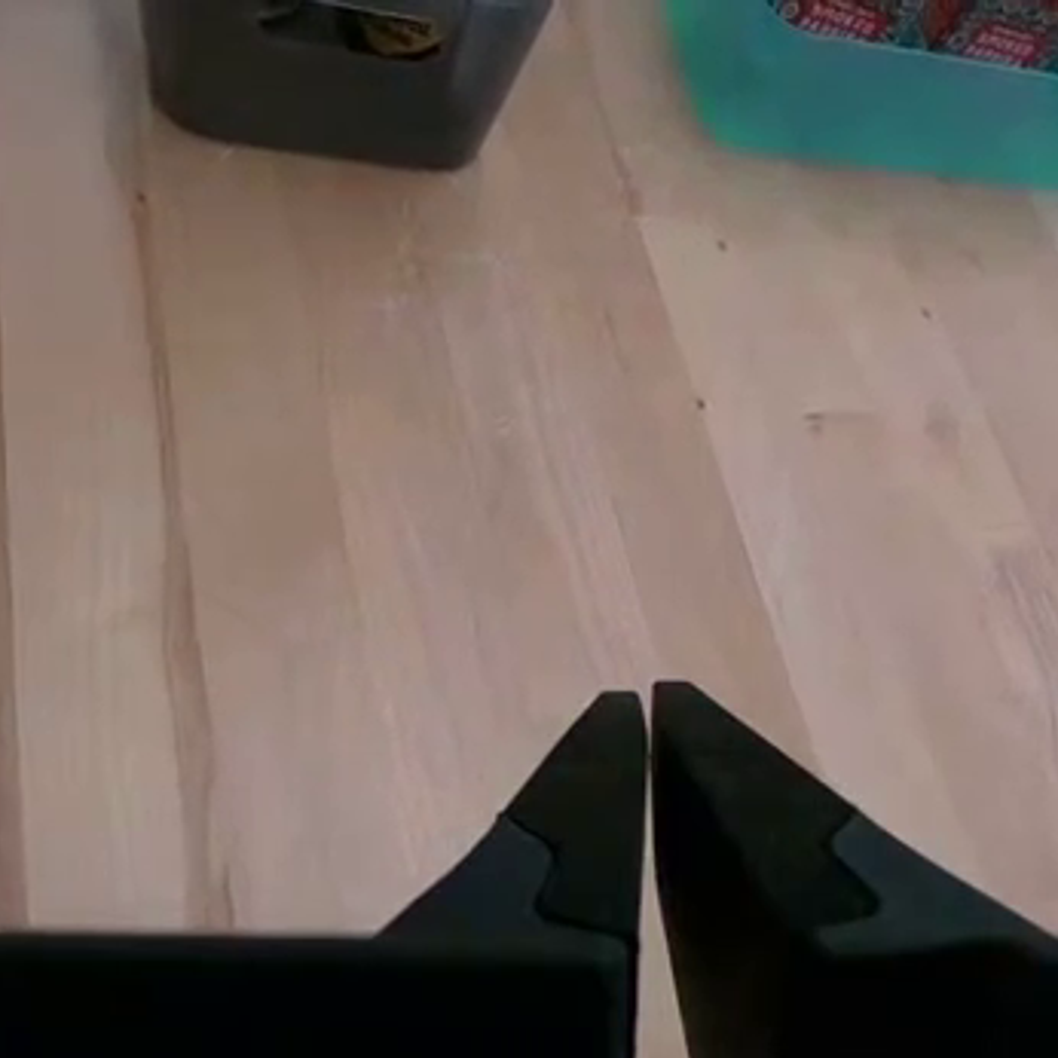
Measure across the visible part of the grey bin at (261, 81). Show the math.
True span ~ 12.5 cm
Edges: (151, 84), (512, 84)
Span in pixels = 512 - 151 = 361 px
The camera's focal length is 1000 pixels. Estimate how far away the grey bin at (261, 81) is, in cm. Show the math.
Depth = focal length * true span / span in pixels = 1000 * 12.5 / 361 = 34.6 cm
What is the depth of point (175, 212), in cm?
33.9
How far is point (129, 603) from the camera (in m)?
0.28
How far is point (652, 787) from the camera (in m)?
0.09
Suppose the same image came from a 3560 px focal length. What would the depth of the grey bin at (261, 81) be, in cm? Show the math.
Depth = focal length * true span / span in pixels = 3560 * 12.5 / 361 = 123.3 cm
